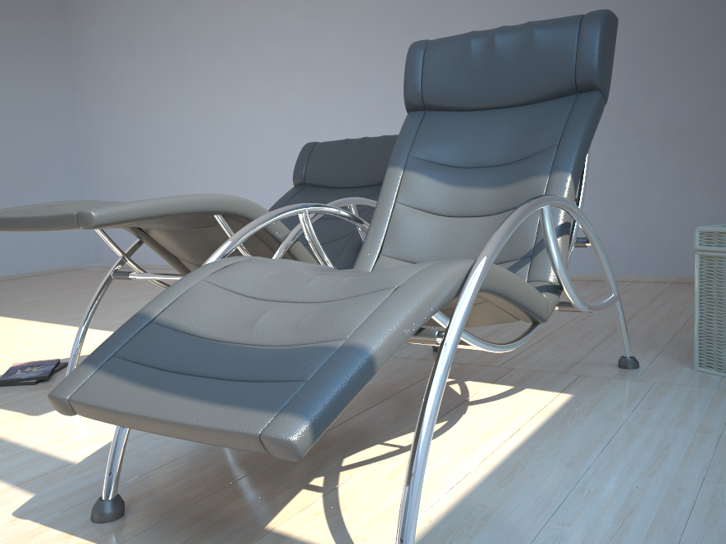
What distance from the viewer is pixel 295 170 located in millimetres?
3716

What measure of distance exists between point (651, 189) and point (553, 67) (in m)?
2.47

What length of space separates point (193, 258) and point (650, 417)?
1714mm

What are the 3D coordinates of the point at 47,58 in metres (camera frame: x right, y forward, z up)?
(-3.08, 7.07, 2.08)

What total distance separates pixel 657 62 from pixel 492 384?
2880 millimetres

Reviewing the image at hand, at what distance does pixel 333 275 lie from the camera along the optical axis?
166cm

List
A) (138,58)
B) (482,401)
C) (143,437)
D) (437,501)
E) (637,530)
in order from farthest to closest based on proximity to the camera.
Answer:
(138,58), (482,401), (143,437), (437,501), (637,530)

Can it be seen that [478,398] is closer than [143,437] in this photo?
No

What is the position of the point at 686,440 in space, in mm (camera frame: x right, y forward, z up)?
(858, 1938, -447)

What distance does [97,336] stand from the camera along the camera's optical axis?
3.80m

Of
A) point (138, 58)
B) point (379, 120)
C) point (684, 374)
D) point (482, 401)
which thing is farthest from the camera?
point (138, 58)

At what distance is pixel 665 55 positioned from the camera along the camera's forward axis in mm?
4436

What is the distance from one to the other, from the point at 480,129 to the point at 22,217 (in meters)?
1.50

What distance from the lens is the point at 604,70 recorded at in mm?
2355

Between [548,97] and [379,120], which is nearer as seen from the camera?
[548,97]

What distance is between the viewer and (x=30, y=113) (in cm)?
693

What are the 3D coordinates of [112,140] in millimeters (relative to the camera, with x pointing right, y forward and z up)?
(-2474, 7173, 1302)

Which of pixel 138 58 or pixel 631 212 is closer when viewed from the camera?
pixel 631 212

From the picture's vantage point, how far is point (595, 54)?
233cm

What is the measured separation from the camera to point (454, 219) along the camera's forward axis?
238cm

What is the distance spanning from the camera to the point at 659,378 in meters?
2.52

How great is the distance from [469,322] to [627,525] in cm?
71

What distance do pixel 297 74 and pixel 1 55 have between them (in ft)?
9.63
